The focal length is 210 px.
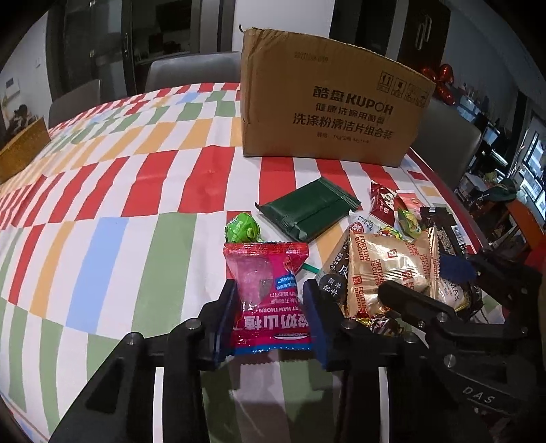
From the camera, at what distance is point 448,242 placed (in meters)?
0.147

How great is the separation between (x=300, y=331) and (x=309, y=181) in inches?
6.04

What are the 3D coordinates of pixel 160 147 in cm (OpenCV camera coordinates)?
(-14.7, -11.4, 23.8)

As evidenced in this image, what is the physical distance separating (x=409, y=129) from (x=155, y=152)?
1.086 feet

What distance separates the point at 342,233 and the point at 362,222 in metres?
0.021

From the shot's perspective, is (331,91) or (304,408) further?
(331,91)

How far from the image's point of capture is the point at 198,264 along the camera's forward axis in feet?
0.461

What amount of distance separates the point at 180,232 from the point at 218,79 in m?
0.669

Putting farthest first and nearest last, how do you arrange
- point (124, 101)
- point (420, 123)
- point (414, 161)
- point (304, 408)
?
point (124, 101) > point (414, 161) > point (420, 123) > point (304, 408)

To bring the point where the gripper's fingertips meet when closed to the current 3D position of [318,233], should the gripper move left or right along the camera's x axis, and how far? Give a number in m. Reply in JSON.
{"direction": "right", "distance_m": 0.038}

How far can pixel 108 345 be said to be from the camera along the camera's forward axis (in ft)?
0.303

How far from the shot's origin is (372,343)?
63 millimetres

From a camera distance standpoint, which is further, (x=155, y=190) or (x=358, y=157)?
(x=358, y=157)

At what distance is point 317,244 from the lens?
0.162 meters

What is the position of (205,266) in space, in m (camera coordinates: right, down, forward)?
(-0.045, 0.024, 0.140)

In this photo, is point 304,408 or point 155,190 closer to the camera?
point 304,408

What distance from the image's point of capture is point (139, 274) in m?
0.129

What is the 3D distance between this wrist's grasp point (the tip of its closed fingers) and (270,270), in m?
0.024

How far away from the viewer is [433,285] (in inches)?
4.18

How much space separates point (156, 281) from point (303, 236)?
0.361 ft

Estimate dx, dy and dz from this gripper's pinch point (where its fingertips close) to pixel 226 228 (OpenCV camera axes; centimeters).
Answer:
(-3.0, -3.7, 1.0)

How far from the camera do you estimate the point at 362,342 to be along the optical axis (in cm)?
6.4

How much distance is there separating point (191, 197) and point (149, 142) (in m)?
0.157

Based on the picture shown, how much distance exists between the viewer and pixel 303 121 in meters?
0.197

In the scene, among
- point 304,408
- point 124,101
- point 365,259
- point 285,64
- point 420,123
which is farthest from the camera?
point 124,101

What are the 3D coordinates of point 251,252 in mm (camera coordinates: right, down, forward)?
(-11, 12, 122)

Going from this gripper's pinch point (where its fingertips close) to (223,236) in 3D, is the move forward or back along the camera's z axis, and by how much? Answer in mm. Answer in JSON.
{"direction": "forward", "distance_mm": 27}
